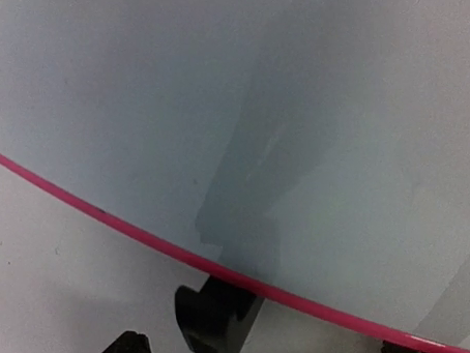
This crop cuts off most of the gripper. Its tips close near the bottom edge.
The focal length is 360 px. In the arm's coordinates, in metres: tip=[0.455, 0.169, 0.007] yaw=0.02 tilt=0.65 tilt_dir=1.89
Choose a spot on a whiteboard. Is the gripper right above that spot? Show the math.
Whiteboard: pixel (333, 79)
Going straight down, the gripper lands at: (278, 339)
Offset right in the image ≈ 0.020 m
Offset up in the image ≈ 0.084 m
Image right, in the arm's axes = (cos(yaw), sin(yaw)) = (cos(0.02), sin(0.02)) = (1.000, 0.020)
Image up, in the arm's axes = (-sin(yaw), cos(yaw)) = (-0.020, 1.000)
Move = offset right × image right + offset up × image up = 0.020 × (1.000, 0.020) + 0.084 × (-0.020, 1.000) = (0.018, 0.084) m
Goal = tip + move = (0.455, 0.169) + (0.018, 0.084) = (0.473, 0.253) m
Length of the move = √(0.018² + 0.084²) = 0.086 m
Lined up (within 0.02 m)? 0.086 ≥ 0.02, so no
